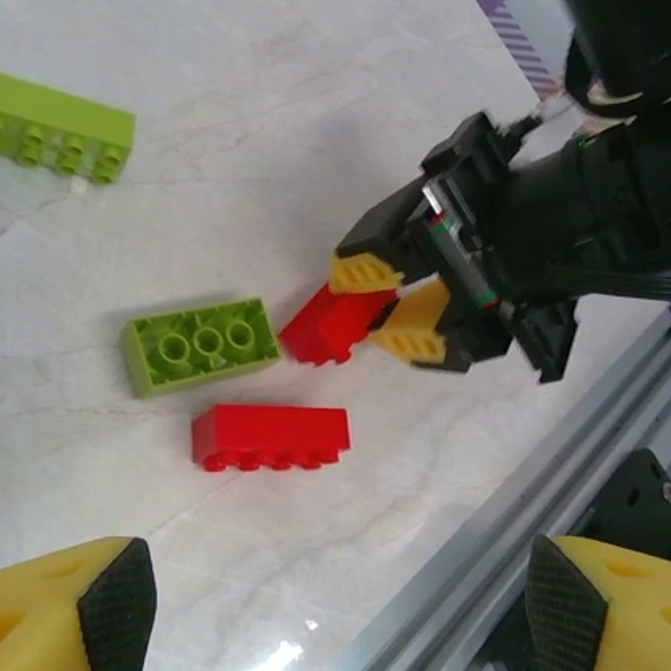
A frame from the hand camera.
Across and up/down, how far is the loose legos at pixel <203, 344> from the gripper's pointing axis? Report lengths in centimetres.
left by 6.0 cm, then down by 5.9 cm
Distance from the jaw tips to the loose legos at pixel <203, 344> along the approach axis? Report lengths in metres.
0.188 m
